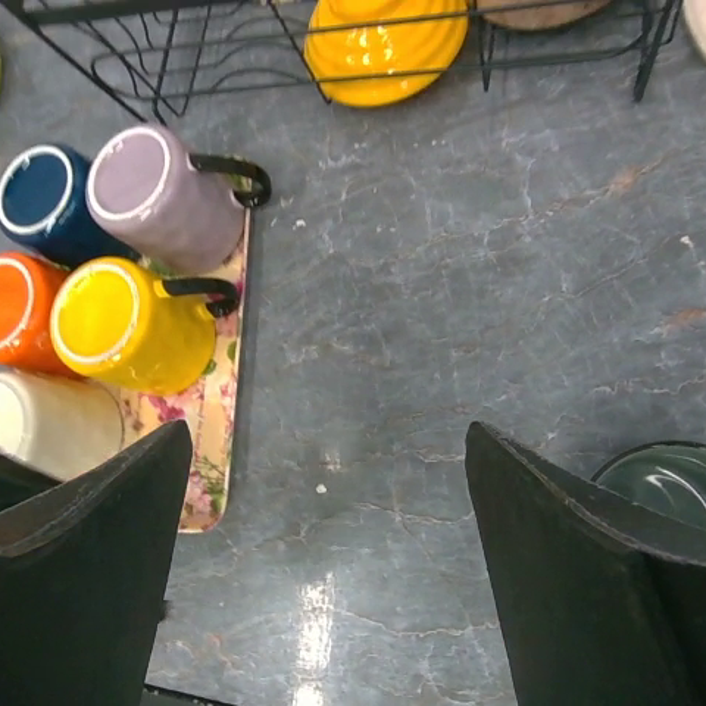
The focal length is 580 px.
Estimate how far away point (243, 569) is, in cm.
40.6
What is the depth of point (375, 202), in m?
0.434
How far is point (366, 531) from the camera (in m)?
0.385
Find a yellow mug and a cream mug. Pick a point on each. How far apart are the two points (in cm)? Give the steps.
Yellow mug: pixel (124, 321), depth ≈ 37.3 cm
Cream mug: pixel (22, 419), depth ≈ 38.3 cm
Offset in the image plane ≈ 9.7 cm
Depth offset = 38.3 − 37.3 = 1.0 cm
Total distance = √(offset in the image plane² + depth offset²) = √(9.7² + 1.0²) = 9.8 cm
